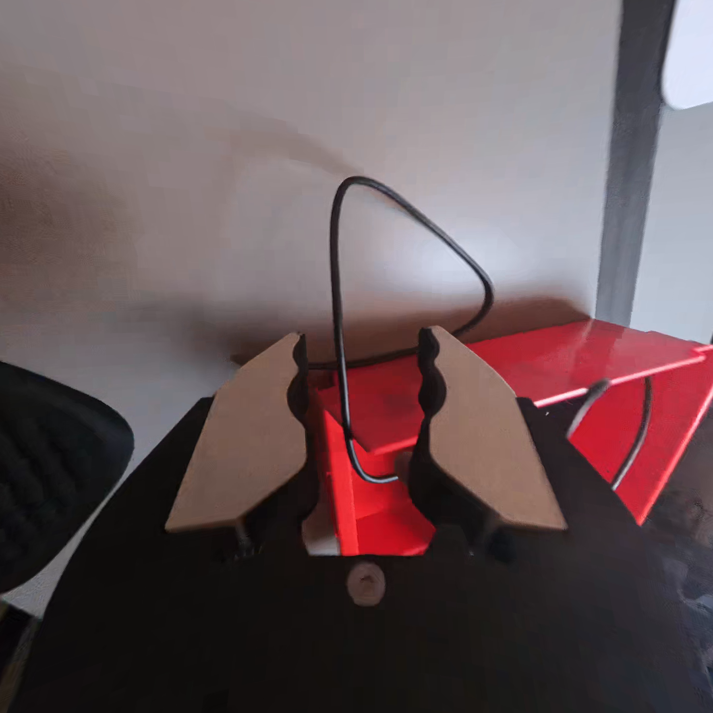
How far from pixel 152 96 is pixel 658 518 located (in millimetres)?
3811

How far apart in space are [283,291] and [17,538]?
0.239 meters

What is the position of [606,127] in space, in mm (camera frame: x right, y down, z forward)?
(183, -168, 230)

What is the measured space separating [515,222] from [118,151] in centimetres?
25.3

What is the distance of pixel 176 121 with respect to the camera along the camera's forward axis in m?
0.167

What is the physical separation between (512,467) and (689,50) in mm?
344

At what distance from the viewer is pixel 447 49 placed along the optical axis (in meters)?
0.184

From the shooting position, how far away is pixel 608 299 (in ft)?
1.012

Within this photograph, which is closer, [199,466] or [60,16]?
[199,466]

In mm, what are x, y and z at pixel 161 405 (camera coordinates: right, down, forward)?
(-134, 34, 231)

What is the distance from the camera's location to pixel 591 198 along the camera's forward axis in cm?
25.3

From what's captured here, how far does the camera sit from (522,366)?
22.7 centimetres

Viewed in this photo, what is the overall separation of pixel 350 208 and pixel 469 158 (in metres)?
0.089

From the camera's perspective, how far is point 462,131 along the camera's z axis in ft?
0.675

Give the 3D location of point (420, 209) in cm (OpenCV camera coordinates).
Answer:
(4.5, -10.1, 22.0)

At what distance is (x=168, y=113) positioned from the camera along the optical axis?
0.165m

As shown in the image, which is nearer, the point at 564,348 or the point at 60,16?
the point at 60,16

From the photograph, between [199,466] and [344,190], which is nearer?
[199,466]

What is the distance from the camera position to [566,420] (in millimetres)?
235

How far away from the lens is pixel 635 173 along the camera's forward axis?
0.254 meters

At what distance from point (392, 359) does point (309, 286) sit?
90 millimetres

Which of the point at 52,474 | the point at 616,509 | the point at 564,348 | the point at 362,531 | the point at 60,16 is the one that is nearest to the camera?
the point at 616,509

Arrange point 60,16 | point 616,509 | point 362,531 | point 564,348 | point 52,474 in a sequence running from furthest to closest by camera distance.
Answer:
point 362,531 > point 564,348 > point 52,474 > point 60,16 > point 616,509
